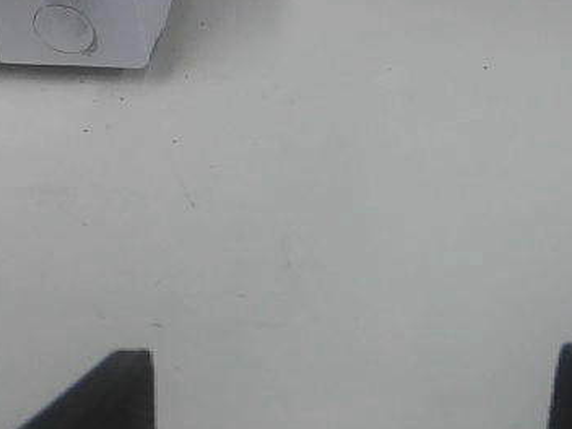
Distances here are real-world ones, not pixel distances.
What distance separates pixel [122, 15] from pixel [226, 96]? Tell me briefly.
Approximately 81 millimetres.
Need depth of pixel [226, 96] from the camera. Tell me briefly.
530 millimetres, roughly.
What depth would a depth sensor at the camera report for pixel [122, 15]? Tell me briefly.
494 millimetres or so.
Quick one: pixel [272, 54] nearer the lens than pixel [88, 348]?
no
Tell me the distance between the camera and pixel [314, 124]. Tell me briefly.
Pixel [314, 124] sits about 511 millimetres away.
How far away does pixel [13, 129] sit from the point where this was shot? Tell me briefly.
I'd estimate 516 millimetres.
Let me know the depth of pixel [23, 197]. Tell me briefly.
Pixel [23, 197] sits about 480 millimetres away.
